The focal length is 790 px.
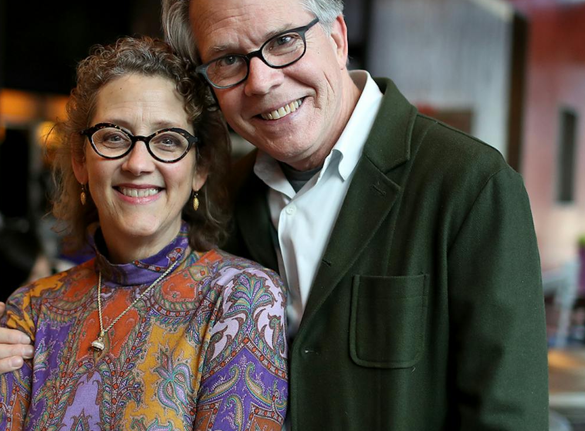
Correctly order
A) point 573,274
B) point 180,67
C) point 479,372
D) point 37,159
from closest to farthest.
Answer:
1. point 479,372
2. point 180,67
3. point 37,159
4. point 573,274

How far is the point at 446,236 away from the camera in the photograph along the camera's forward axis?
52.9 inches

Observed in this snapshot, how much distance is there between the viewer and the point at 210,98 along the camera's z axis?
62.5 inches

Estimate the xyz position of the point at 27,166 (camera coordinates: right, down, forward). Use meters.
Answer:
(-2.25, -0.42, 6.77)

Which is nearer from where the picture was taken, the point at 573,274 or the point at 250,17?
the point at 250,17

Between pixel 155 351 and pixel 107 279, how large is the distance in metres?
0.22

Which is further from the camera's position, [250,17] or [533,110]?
[533,110]

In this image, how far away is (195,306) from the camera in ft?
4.80

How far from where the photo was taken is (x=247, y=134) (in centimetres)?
152

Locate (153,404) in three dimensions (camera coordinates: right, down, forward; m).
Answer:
(-0.24, 0.33, 1.38)

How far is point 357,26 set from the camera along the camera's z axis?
6609 mm

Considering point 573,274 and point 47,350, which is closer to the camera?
point 47,350

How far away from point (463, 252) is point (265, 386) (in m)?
0.41

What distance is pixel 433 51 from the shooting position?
23.3 ft

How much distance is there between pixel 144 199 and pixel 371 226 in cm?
43

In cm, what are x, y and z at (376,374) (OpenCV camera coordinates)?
(15, 28, 138)

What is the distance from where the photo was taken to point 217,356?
1.37 m

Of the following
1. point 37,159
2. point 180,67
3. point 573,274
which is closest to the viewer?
point 180,67

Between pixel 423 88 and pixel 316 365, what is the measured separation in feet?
19.3

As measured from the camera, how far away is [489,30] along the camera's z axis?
24.1 ft

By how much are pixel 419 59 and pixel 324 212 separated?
571cm

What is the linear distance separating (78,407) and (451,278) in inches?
27.6

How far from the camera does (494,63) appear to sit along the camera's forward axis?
7531 millimetres
